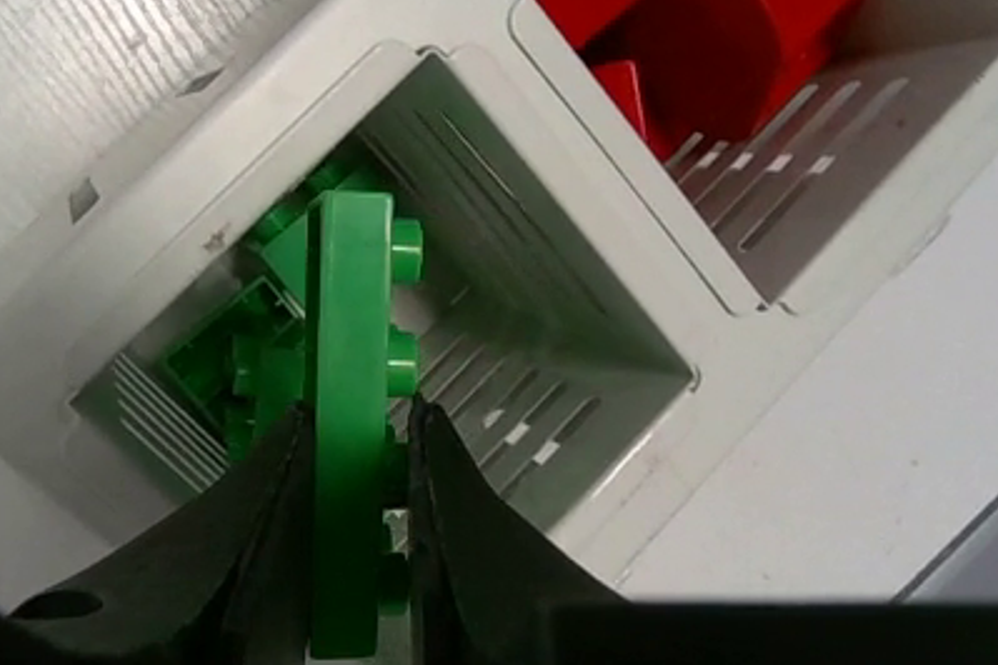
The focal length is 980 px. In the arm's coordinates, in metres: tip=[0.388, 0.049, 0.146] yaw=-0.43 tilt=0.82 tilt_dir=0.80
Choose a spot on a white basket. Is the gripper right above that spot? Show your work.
White basket: pixel (619, 311)
Where the gripper would land: (364, 423)
Gap right in the image ≈ 0.050 m
Gap up in the image ≈ 0.014 m
Image right, in the arm's axes = (cos(yaw), sin(yaw)) = (cos(-0.43), sin(-0.43)) = (0.909, -0.417)
Image up, in the arm's axes = (-sin(yaw), cos(yaw)) = (0.417, 0.909)
Move = gap right × image right + gap up × image up = 0.050 × (0.909, -0.417) + 0.014 × (0.417, 0.909) = (0.051, -0.008) m
Target = tip + move = (0.388, 0.049) + (0.051, -0.008) = (0.439, 0.041) m
Distance to move = √(0.051² + (-0.008)²) = 0.052 m
Lined up (within 0.02 m)? 0.052 ≥ 0.02, so no
